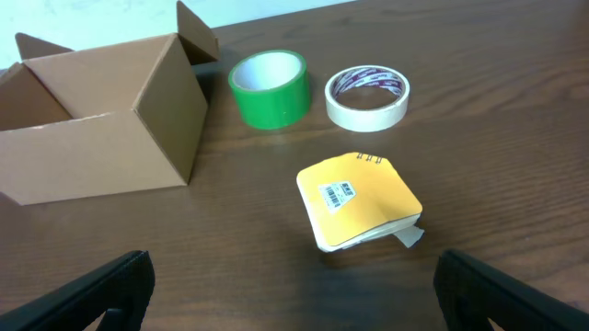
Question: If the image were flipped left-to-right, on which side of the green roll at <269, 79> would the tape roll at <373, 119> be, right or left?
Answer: left

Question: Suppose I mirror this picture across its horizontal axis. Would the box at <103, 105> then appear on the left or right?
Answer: left

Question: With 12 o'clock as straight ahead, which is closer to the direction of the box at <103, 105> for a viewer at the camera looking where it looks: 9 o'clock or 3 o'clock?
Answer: 9 o'clock

